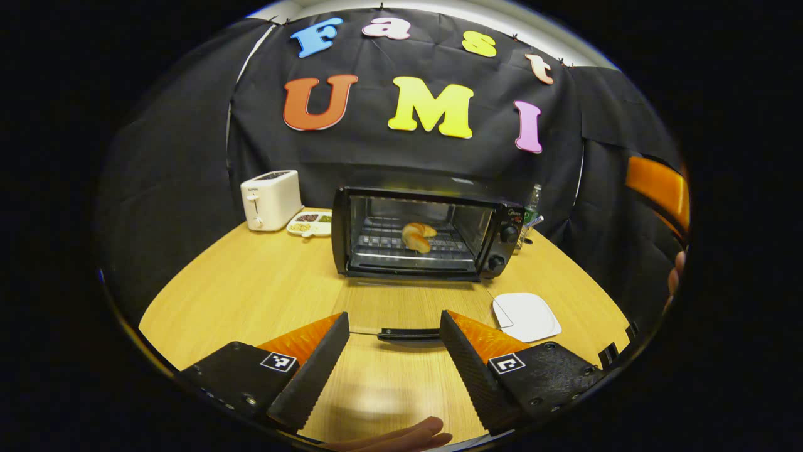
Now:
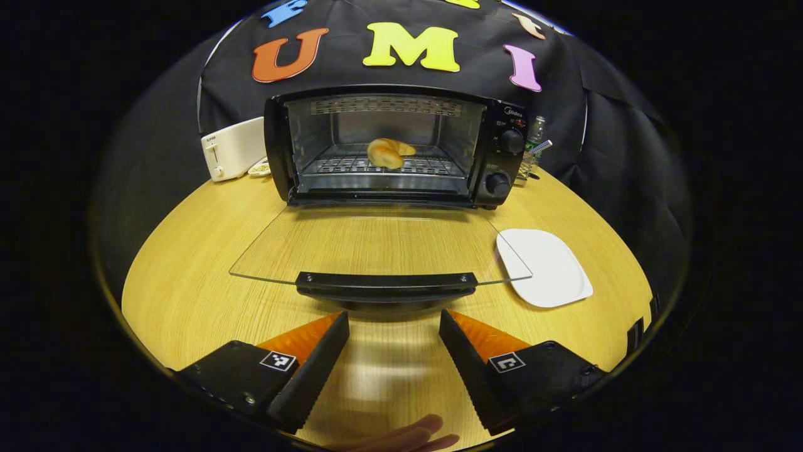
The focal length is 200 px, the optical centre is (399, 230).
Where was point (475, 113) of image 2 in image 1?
[487, 214]
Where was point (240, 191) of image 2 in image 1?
[279, 245]
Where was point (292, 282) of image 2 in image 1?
[360, 334]
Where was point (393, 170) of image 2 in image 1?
[423, 254]
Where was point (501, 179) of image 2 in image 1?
[499, 261]
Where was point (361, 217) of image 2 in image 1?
[399, 287]
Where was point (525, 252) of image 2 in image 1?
[512, 311]
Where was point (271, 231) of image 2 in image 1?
[330, 294]
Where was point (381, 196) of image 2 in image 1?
[414, 273]
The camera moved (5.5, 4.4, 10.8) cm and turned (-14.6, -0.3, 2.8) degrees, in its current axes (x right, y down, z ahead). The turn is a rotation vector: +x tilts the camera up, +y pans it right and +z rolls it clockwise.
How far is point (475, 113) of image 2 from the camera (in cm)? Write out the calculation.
Match in image 1: (487, 214)
Lens distortion: too large to triangulate
Depth by eye ≈ 19.1 cm
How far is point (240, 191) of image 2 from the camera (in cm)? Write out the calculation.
Match in image 1: (279, 245)
Lens distortion: too large to triangulate
Depth by eye ≈ 31.2 cm
